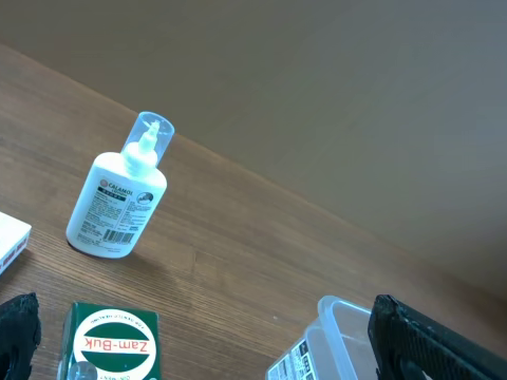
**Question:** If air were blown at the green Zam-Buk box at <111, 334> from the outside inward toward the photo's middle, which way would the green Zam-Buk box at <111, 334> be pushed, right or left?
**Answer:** Right.

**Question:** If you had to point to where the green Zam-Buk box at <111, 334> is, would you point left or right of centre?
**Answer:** Left.

